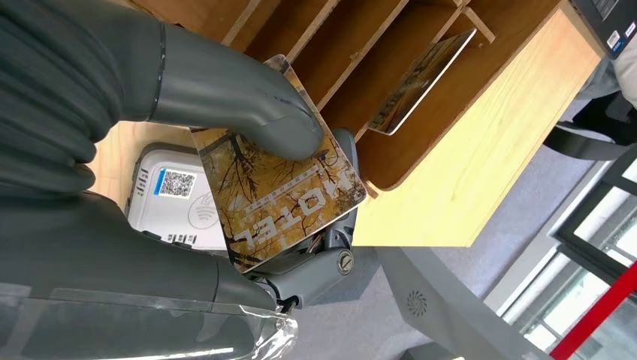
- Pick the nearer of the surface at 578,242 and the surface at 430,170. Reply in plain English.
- The surface at 430,170 is nearer.
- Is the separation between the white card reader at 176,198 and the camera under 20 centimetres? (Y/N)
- N
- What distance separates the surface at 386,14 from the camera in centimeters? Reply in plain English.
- Looks like 16 centimetres.
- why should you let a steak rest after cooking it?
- resting helps the meat hold on to its juices when you cut it.
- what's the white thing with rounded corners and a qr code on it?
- it looks like a card reader.
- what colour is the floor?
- bluish grey
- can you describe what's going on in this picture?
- a dark robot gripper is holding a yellow-brown hotel card near a white device, with a wooden rack holding another card beside it.
